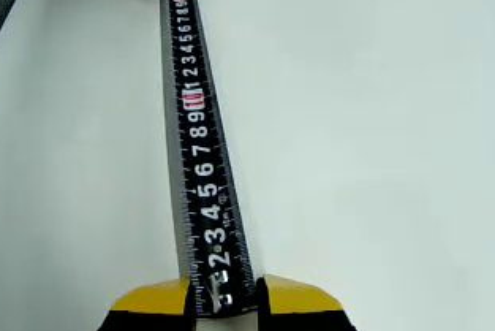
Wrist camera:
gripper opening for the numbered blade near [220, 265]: 2.5 centimetres
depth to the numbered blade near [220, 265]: 11.8 centimetres
